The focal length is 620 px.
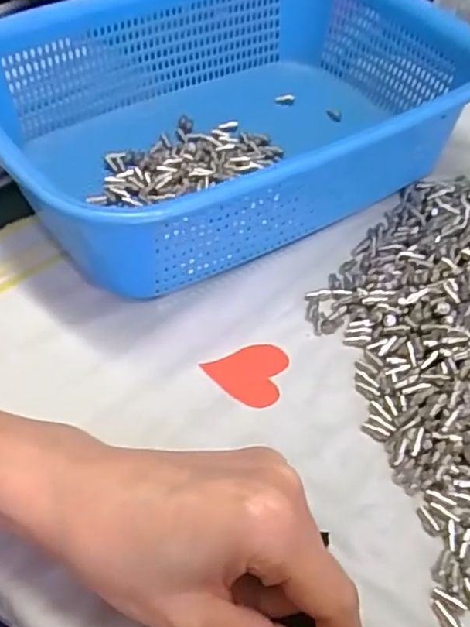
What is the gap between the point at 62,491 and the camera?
194 mm

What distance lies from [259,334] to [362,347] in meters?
0.053

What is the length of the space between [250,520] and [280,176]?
17.6 cm

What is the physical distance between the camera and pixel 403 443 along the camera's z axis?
0.267 metres

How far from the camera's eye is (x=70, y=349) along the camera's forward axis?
12.42 inches

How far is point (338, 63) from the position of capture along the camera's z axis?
0.489 meters

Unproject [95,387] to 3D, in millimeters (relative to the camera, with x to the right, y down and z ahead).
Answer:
(-67, 37, 295)

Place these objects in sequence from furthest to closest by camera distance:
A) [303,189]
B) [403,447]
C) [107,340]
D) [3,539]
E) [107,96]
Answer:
[107,96], [303,189], [107,340], [403,447], [3,539]

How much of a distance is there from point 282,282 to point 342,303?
38 millimetres

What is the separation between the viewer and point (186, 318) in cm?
32.9

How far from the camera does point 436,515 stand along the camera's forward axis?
0.797 ft

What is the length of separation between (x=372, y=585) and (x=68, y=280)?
0.227 meters

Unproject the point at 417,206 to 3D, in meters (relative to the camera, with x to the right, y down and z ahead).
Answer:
(0.111, -0.061, 0.389)

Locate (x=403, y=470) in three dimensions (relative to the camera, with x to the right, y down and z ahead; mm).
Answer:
(72, 69, 259)

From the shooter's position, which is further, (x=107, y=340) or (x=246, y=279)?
(x=246, y=279)

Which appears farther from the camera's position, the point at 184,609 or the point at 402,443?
the point at 402,443

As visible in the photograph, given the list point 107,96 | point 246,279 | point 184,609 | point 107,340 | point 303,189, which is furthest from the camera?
point 107,96

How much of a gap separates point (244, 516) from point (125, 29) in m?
0.357

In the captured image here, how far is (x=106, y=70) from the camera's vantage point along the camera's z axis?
1.452 ft

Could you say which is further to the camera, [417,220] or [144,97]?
[144,97]

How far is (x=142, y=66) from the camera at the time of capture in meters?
0.456

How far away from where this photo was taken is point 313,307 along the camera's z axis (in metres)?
0.334
